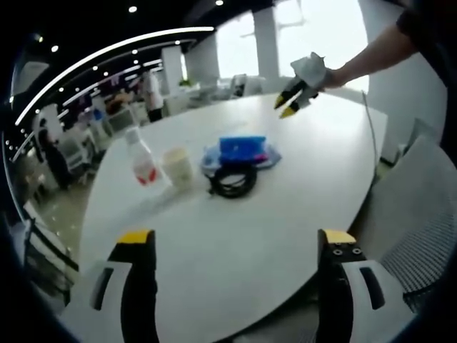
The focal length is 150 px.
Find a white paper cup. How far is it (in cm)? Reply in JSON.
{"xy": [176, 166], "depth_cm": 30.2}
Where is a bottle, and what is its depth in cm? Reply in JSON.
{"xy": [150, 175], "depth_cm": 27.3}
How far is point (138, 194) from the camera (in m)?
0.347
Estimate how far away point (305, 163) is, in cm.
38.6
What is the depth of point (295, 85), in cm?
32.6
